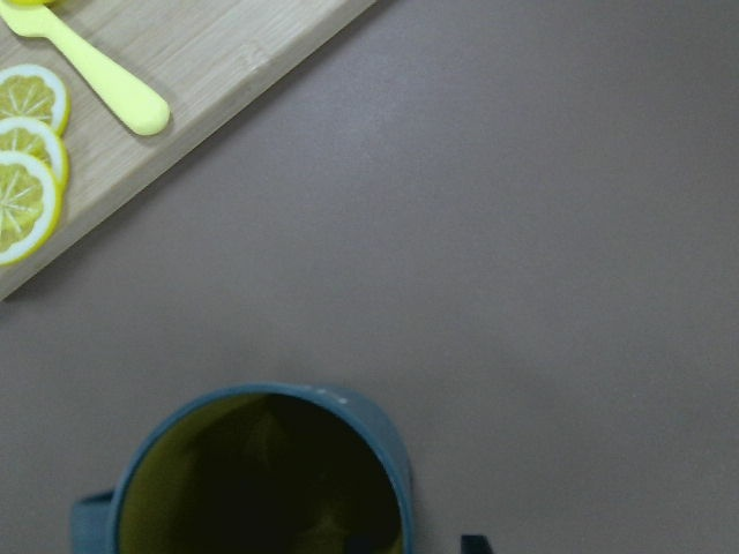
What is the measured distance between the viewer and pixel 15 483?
25.6 cm

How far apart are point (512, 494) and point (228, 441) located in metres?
0.121

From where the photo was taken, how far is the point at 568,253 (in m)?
0.247

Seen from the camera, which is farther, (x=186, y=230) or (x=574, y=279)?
(x=186, y=230)

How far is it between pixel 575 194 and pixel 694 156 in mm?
58

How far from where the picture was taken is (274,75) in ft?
0.923

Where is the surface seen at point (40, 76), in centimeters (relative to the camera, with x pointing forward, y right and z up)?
(28.2, -17.5, 10.6)

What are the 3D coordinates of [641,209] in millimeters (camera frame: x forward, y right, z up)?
(248, 126, 31)

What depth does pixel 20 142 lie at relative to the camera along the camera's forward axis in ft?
0.882

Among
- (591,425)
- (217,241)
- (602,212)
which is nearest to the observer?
(591,425)

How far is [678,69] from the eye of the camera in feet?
0.855

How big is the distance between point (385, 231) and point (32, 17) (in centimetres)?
22.7

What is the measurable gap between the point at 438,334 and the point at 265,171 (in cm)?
12.2

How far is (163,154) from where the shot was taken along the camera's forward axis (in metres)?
0.271

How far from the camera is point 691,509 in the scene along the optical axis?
217 millimetres

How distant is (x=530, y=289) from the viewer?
0.806ft

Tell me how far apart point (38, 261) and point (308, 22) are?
0.604 feet

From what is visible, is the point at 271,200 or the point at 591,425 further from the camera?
the point at 271,200

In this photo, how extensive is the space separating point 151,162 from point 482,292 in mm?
176

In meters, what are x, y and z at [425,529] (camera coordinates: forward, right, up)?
(0.228, 0.023, -0.108)

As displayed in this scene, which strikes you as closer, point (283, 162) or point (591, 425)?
point (591, 425)

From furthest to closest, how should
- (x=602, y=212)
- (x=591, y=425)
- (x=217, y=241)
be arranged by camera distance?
(x=217, y=241), (x=602, y=212), (x=591, y=425)

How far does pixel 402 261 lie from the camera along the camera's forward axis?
0.257 m
